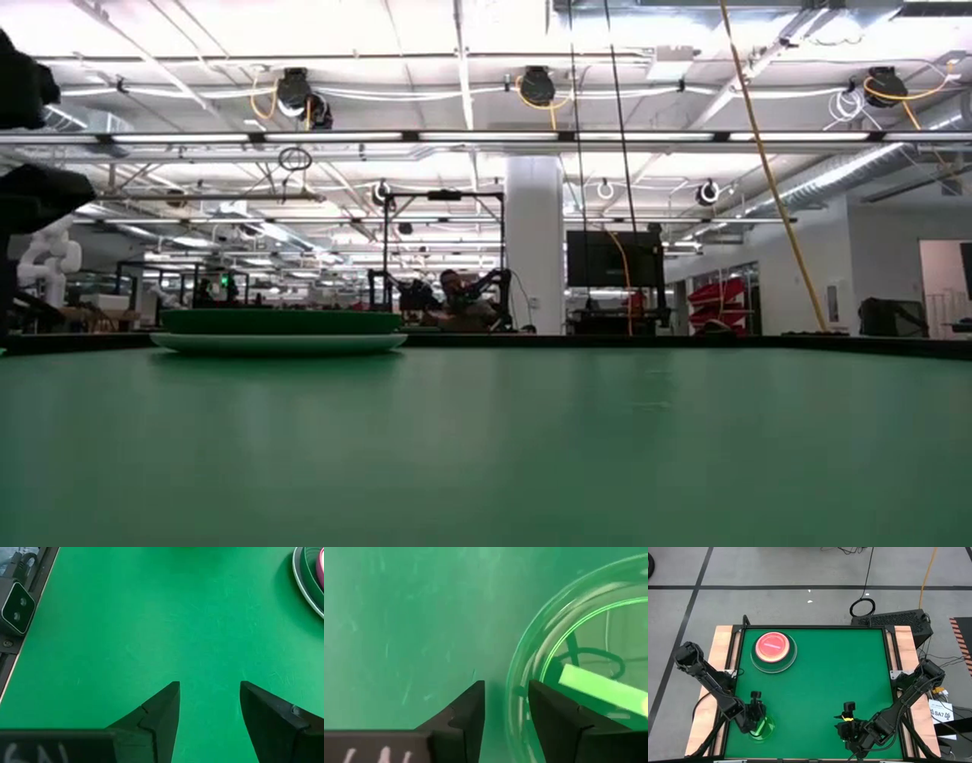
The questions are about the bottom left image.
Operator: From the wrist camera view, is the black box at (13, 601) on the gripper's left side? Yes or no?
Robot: Yes.
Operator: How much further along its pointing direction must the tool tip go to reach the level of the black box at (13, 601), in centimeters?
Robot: 9.5 cm.
